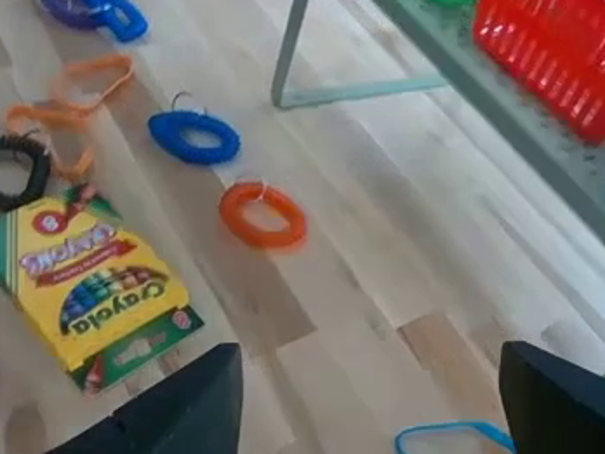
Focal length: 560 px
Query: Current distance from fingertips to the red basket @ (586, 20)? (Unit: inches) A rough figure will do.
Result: Distance from the fingertips to the red basket @ (586, 20): 8in.
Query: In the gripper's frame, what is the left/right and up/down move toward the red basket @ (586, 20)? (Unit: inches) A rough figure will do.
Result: The gripper should go 4in to the right and 3in up.
